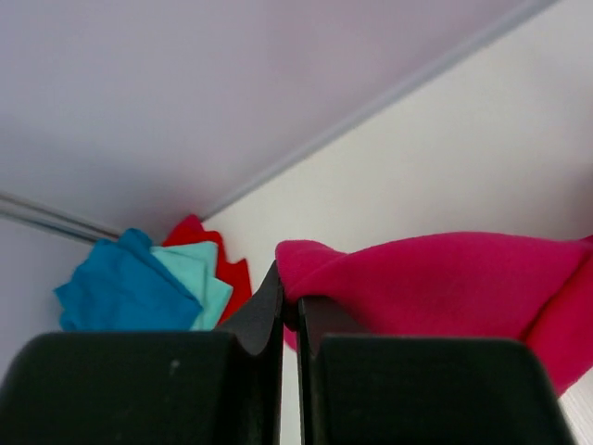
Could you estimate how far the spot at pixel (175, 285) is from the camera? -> It's about 536 mm away.
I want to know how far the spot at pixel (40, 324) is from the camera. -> Somewhere near 514 mm.
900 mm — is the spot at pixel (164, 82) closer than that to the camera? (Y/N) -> Y
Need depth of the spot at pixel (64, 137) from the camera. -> It's roughly 492 mm from the lens.
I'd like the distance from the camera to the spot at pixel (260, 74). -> Approximately 503 mm.
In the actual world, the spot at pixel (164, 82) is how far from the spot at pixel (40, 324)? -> ~382 mm
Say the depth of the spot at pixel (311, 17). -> 458 mm, roughly.
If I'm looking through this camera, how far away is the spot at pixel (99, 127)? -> Looks like 495 mm.
